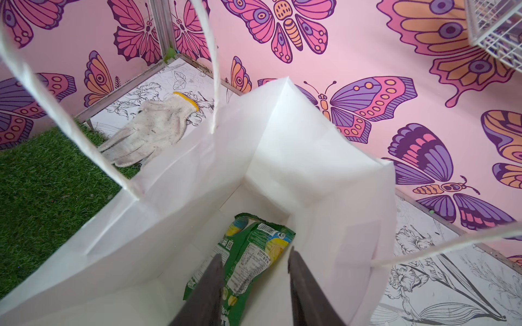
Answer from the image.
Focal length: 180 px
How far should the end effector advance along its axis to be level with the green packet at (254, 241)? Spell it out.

thirteen centimetres

